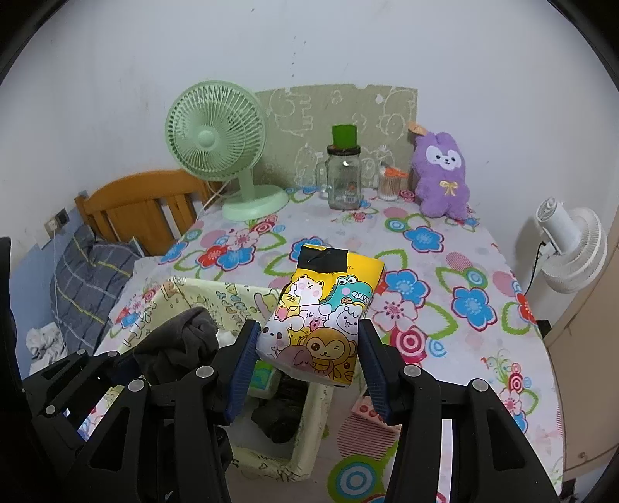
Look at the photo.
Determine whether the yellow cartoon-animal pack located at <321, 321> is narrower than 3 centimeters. no
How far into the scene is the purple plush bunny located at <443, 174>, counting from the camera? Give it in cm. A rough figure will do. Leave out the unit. 43
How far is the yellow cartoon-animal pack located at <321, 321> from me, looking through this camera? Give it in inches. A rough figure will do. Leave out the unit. 4
